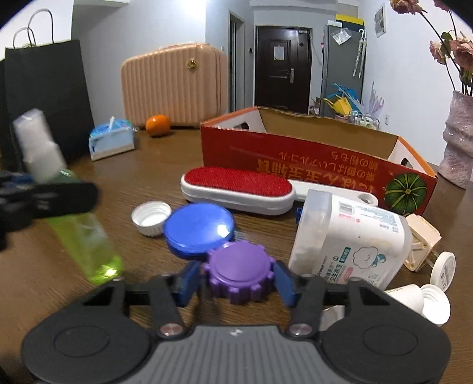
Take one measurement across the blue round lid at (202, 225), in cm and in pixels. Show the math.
Physical size ~ 6.7 cm
Edges: (170, 250), (225, 208)
Apparent size = sqrt((225 - 170)**2 + (250 - 208)**2) = 69 px
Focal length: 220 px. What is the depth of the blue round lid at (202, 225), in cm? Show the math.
Depth = focal length * physical size / apparent size = 220 * 6.7 / 69 = 21.4 cm
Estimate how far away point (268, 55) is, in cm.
375.9
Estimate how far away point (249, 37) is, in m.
3.398
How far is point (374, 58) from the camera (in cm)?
159.3
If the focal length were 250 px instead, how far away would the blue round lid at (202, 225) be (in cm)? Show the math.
Depth = focal length * physical size / apparent size = 250 * 6.7 / 69 = 24.3 cm
